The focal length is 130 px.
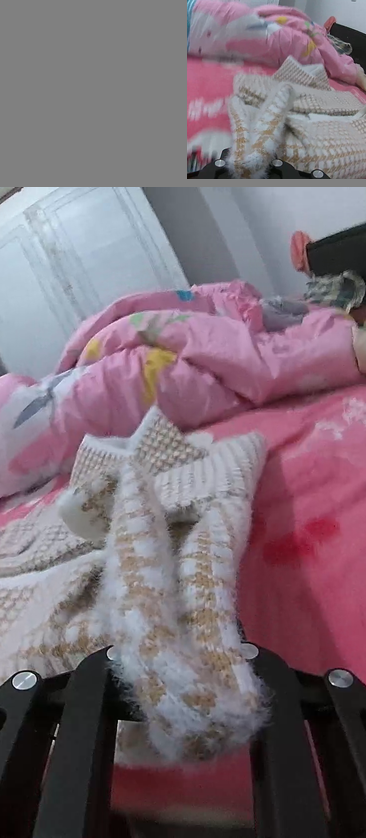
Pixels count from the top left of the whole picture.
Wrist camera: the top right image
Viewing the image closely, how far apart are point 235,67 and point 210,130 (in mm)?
353

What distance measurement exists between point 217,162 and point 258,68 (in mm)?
515

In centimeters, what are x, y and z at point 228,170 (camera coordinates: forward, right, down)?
(6.8, -2.8, 5.0)

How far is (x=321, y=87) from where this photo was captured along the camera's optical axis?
469mm

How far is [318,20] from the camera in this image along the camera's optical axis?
2044 millimetres

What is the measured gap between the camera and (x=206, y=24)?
45.9 cm

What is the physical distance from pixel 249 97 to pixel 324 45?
0.55 m

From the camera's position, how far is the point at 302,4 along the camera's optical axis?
8.387ft

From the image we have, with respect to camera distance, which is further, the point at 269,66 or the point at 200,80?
the point at 269,66

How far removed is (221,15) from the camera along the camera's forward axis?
0.46 meters

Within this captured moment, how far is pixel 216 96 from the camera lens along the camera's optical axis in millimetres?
325

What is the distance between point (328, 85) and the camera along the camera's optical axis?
48.0 centimetres

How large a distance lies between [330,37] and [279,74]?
1368 millimetres

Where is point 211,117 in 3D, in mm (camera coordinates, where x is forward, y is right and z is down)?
(257, -140, 59)

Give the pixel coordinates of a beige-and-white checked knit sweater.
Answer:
(323, 132)

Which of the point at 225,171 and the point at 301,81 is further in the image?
the point at 301,81

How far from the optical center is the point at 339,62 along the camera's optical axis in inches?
25.54

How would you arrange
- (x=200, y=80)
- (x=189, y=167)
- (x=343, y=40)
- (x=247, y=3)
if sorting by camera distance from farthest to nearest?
(x=247, y=3) → (x=343, y=40) → (x=200, y=80) → (x=189, y=167)
